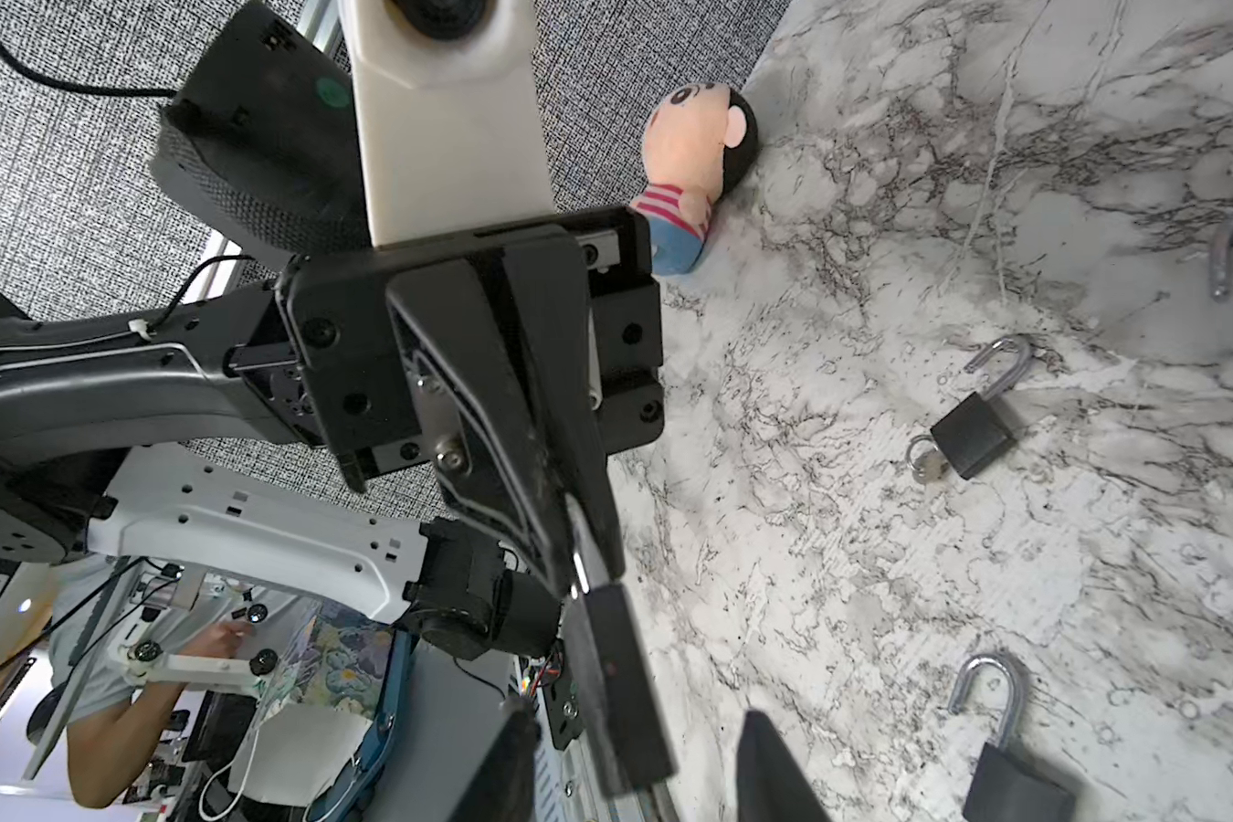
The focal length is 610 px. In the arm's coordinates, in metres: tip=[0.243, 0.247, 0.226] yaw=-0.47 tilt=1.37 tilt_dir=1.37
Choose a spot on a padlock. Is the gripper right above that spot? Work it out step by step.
Padlock: at (613, 695)
Spot straight below the gripper: (634, 745)
Error right in the image ~ 0.003 m
Error up in the image ~ 0.006 m
Image right, in the arm's axes = (cos(yaw), sin(yaw)) = (cos(-0.47), sin(-0.47)) = (0.892, -0.453)
Image up, in the arm's axes = (-sin(yaw), cos(yaw)) = (0.453, 0.892)
Move = error right * image right + error up * image up = 0.003 * (0.892, -0.453) + 0.006 * (0.453, 0.892) = (0.005, 0.004) m
New position = tip + move = (0.243, 0.247) + (0.005, 0.004) = (0.248, 0.251) m
Length of the move = sqrt(0.005**2 + 0.004**2) = 0.006 m
Lined up (within 0.02 m)? 0.006 < 0.02, so yes
